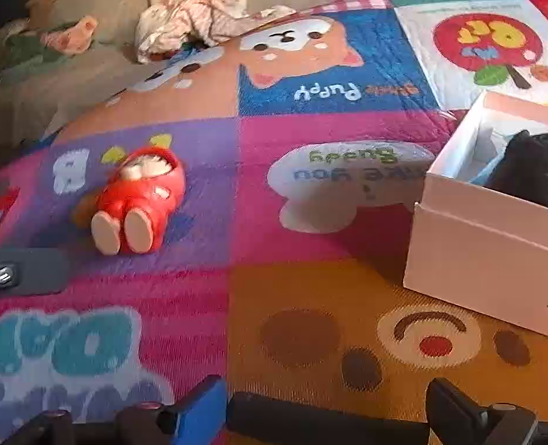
[INFO] lens-to-surface at (438, 252) distance: 0.203 m
[INFO] camera range to the surface at (379, 174): 0.343 m
[INFO] closer one (the surface at (261, 158), the surface at (427, 51)): The surface at (261, 158)
[INFO] the surface at (392, 160) camera distance: 0.363 m
[INFO] straight-line distance the surface at (427, 51) to the surface at (261, 158): 0.249 m
[INFO] depth to the surface at (328, 178): 0.342 m
